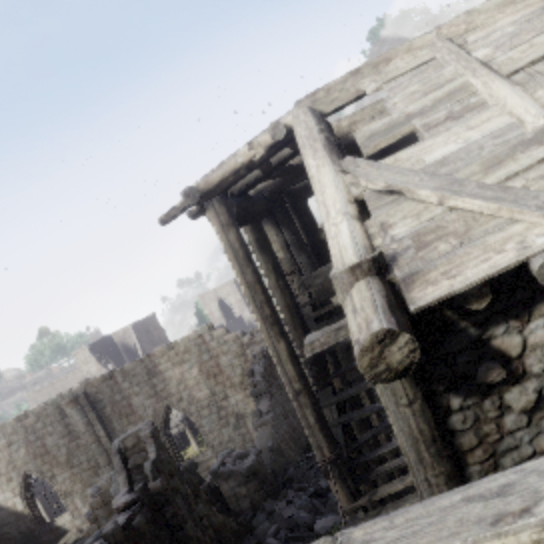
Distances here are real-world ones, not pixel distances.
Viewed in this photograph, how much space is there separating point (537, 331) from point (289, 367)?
603 centimetres

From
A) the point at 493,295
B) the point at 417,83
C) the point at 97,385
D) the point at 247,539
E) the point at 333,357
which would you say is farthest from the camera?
the point at 97,385

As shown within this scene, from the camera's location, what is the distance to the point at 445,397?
242 inches

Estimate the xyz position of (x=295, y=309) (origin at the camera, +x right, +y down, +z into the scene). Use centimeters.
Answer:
(54, 81, 1372)

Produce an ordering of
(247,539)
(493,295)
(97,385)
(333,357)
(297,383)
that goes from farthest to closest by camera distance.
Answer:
1. (97,385)
2. (247,539)
3. (333,357)
4. (297,383)
5. (493,295)

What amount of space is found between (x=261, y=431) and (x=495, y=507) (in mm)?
25934

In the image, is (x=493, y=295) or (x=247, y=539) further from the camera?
(x=247, y=539)

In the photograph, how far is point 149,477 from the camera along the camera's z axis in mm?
16832

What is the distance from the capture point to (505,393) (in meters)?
6.05

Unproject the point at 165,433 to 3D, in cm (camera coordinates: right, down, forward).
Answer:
(-522, 818, 3329)

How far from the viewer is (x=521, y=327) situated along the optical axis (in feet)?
19.7

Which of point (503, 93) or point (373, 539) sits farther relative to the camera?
point (503, 93)

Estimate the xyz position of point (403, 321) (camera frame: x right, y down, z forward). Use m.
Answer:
(1.17, 0.44, 5.53)

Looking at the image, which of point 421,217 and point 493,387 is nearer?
point 493,387

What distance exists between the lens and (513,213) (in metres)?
5.80

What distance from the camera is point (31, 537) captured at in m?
35.3

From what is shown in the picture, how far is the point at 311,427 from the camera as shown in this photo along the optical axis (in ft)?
37.5

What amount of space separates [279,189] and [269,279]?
294 cm

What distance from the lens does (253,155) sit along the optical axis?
443 inches

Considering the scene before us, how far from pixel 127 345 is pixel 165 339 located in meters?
4.57

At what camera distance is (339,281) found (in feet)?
20.3

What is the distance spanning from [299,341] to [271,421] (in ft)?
48.6

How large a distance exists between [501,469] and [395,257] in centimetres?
238
